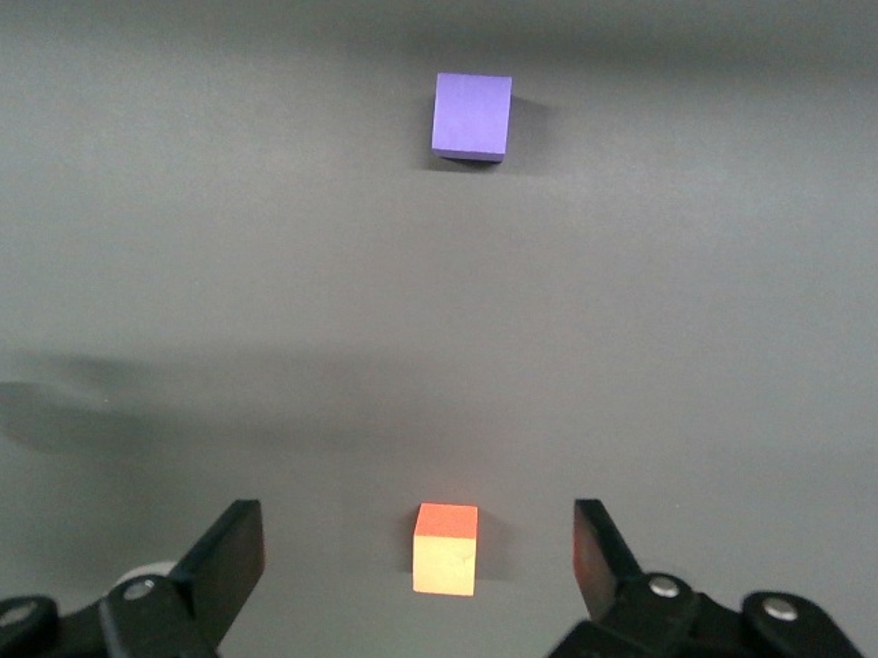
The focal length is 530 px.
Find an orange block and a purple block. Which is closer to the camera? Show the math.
Orange block: at (443, 569), depth: about 51.6 cm
Purple block: at (471, 115), depth: about 43.6 cm
Compare the depths: 43.6 < 51.6
Closer: purple block
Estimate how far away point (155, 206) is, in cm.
53.0
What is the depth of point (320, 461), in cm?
56.7
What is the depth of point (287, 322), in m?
0.541
